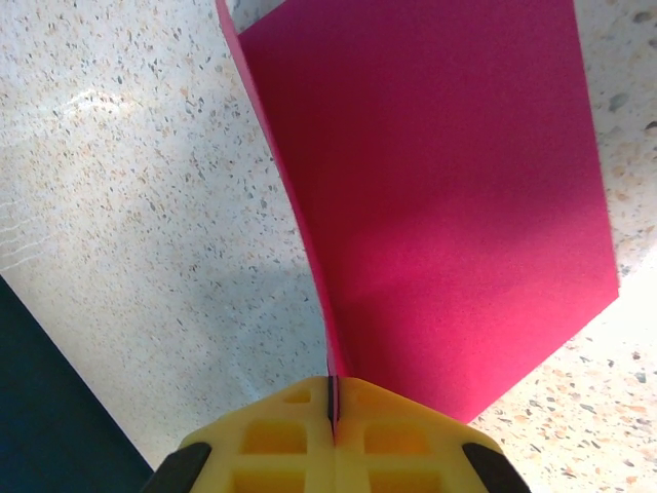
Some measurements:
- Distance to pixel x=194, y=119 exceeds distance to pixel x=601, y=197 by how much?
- I'd say 69 mm.
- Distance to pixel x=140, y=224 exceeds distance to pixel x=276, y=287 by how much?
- I'd say 49 mm.
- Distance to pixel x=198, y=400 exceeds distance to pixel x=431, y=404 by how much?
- I'd say 171 mm.
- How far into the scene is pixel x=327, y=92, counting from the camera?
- About 114 mm from the camera.
